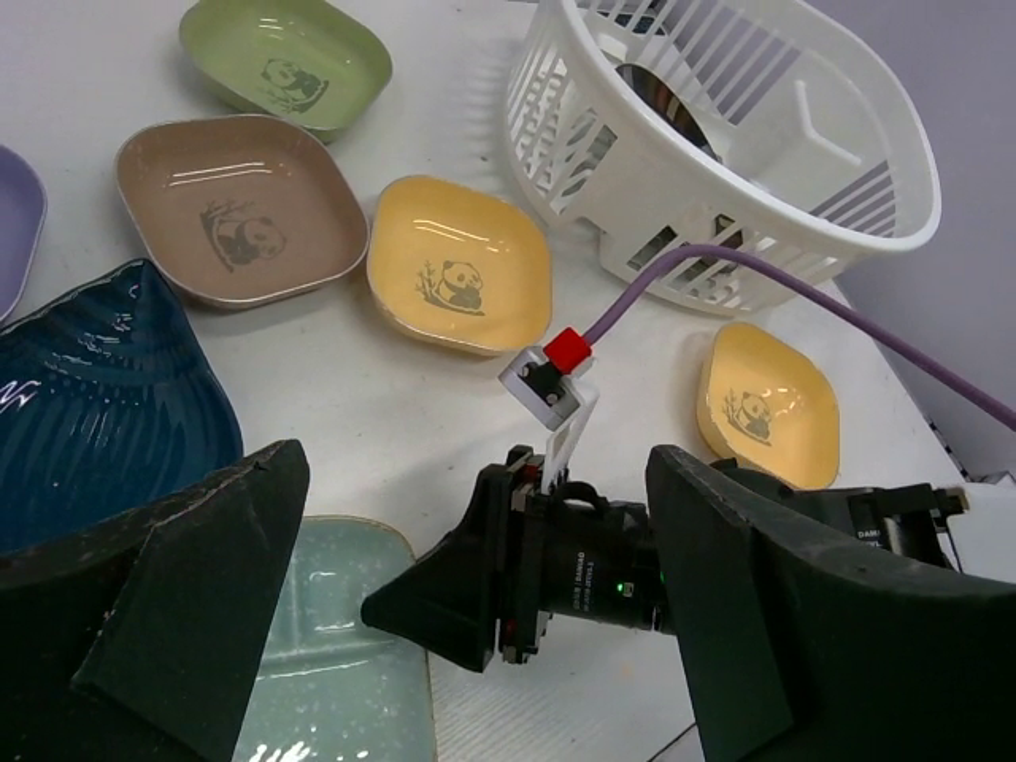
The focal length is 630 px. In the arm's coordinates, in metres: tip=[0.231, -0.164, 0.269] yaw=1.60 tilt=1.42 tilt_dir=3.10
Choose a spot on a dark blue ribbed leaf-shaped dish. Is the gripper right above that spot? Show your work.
Dark blue ribbed leaf-shaped dish: pixel (118, 419)
Going straight down, the gripper lands at: (302, 616)
Gap right in the picture ≈ -0.116 m
Gap up in the picture ≈ 0.094 m
Picture right, in the arm's axes = (cos(yaw), sin(yaw)) = (cos(1.60), sin(1.60)) = (-0.029, 1.000)
Picture up, in the arm's axes = (-sin(yaw), cos(yaw)) = (-1.000, -0.029)
Move = gap right · picture right + gap up · picture up = -0.116 · (-0.029, 1.000) + 0.094 · (-1.000, -0.029) = (-0.091, -0.119) m
Target = tip + move = (0.231, -0.164) + (-0.091, -0.119) = (0.140, -0.283) m
Distance to move = √((-0.091)² + (-0.119)²) = 0.150 m
Lined up (within 0.02 m)? 0.150 ≥ 0.02, so no
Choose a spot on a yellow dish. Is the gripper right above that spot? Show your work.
Yellow dish: pixel (456, 261)
Going straight down, the gripper lands at: (302, 616)
Gap right in the picture ≈ 0.077 m
Gap up in the picture ≈ 0.277 m
Picture right, in the arm's axes = (cos(yaw), sin(yaw)) = (cos(1.60), sin(1.60)) = (-0.029, 1.000)
Picture up, in the arm's axes = (-sin(yaw), cos(yaw)) = (-1.000, -0.029)
Move = gap right · picture right + gap up · picture up = 0.077 · (-0.029, 1.000) + 0.277 · (-1.000, -0.029) = (-0.279, 0.069) m
Target = tip + move = (0.231, -0.164) + (-0.279, 0.069) = (-0.048, -0.095) m
Distance to move = √((-0.279)² + 0.069²) = 0.287 m
Lined up (within 0.02 m)? 0.287 ≥ 0.02, so no
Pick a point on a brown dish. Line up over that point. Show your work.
Brown dish: pixel (248, 215)
Going straight down, the gripper lands at: (302, 616)
Gap right in the picture ≈ -0.080 m
Gap up in the picture ≈ 0.266 m
Picture right, in the arm's axes = (cos(yaw), sin(yaw)) = (cos(1.60), sin(1.60)) = (-0.029, 1.000)
Picture up, in the arm's axes = (-sin(yaw), cos(yaw)) = (-1.000, -0.029)
Move = gap right · picture right + gap up · picture up = -0.080 · (-0.029, 1.000) + 0.266 · (-1.000, -0.029) = (-0.264, -0.088) m
Target = tip + move = (0.231, -0.164) + (-0.264, -0.088) = (-0.033, -0.252) m
Distance to move = √((-0.264)² + (-0.088)²) = 0.278 m
Lined up before the move (within 0.02 m)? 0.278 ≥ 0.02, so no
